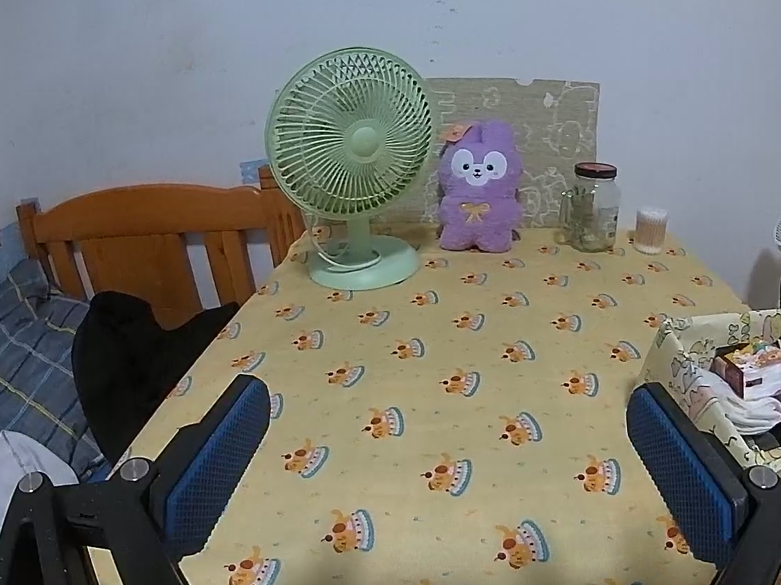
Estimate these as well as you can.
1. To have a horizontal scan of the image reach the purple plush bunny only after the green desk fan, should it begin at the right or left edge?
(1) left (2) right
1
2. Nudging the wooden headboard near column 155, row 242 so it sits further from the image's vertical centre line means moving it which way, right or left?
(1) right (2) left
2
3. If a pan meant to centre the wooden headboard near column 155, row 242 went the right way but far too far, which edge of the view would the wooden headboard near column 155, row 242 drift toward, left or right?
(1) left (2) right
2
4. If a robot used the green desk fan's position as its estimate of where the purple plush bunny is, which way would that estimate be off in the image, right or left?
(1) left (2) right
1
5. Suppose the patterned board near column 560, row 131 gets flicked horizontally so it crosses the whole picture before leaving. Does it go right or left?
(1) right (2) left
2
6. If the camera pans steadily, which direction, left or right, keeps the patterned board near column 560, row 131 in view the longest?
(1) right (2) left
1
